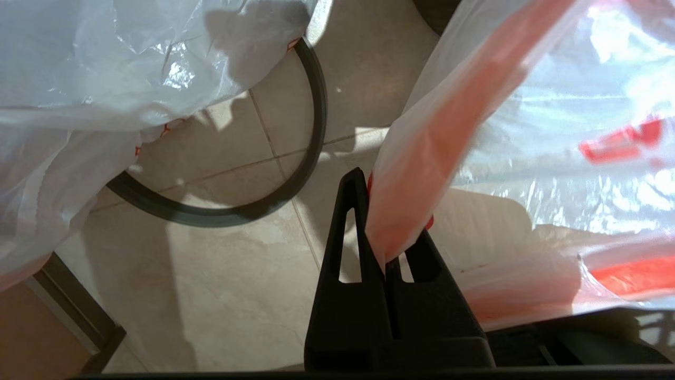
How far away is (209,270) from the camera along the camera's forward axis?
448 millimetres

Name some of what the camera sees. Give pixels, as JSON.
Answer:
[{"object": "grey rim ring", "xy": [295, 174]}]

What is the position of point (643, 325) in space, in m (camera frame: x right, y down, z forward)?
(0.472, 0.204, 0.517)

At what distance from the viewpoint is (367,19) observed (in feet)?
1.083

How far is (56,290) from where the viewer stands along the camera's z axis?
418 mm

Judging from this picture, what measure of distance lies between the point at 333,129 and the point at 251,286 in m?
0.240

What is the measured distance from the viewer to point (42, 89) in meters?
0.236

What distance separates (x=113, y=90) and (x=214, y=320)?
349 millimetres

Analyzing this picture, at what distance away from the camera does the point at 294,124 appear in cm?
36.9

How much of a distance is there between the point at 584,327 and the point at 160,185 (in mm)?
612

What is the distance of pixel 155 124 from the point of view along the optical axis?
0.887 feet

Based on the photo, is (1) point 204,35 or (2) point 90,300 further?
(2) point 90,300

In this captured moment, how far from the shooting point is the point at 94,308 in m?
0.460

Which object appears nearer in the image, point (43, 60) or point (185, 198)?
point (43, 60)

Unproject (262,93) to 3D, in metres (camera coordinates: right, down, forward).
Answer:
(-0.073, -0.102, 0.356)

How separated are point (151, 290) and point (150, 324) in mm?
64

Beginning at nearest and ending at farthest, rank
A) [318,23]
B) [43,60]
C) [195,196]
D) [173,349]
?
[43,60] → [318,23] → [195,196] → [173,349]

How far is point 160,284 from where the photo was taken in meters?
0.458
